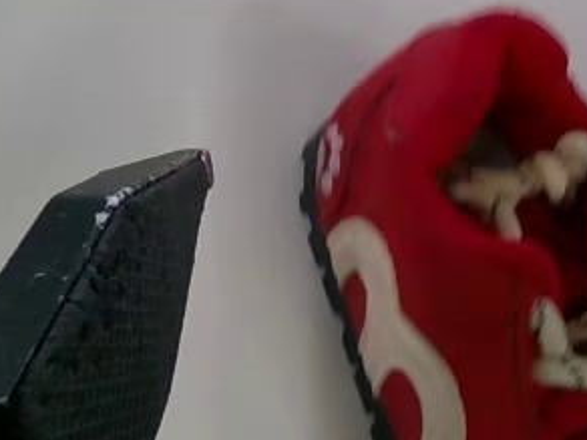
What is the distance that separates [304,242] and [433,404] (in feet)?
0.164

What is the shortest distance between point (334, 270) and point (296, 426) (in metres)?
0.033

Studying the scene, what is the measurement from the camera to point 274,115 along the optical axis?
18.7 centimetres

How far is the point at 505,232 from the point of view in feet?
0.504

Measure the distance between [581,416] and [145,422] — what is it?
96 millimetres

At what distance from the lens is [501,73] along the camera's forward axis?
15.2 cm

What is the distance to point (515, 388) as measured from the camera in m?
0.141

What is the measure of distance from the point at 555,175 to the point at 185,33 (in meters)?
0.091

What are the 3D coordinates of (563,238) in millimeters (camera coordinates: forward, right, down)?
(159, 56, 4)

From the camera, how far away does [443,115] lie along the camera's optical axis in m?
0.144

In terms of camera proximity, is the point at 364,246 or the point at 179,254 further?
the point at 364,246

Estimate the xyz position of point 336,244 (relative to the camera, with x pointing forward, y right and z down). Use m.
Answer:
(0.163, 0.009, 0.005)

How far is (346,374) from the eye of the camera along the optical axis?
0.176 metres

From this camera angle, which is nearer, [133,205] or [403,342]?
[133,205]

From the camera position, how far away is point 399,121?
14.7 cm

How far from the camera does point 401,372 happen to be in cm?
15.1

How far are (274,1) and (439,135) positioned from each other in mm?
73

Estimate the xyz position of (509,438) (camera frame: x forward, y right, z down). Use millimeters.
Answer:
(143, 39, 39)

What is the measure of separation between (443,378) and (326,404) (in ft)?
0.118

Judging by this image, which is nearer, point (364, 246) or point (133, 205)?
point (133, 205)

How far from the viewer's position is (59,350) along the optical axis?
0.220 ft
